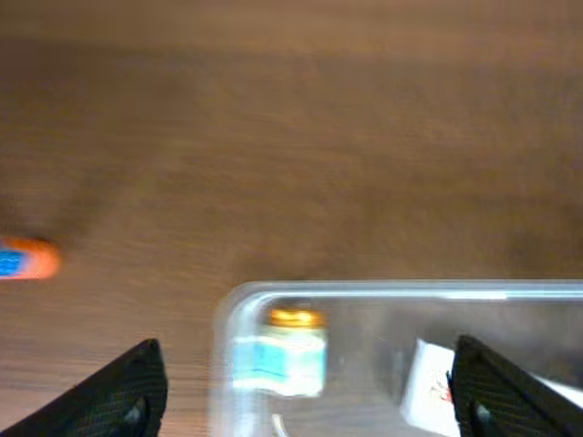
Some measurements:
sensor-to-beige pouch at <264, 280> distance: not in frame
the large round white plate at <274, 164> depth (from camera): large round white plate not found
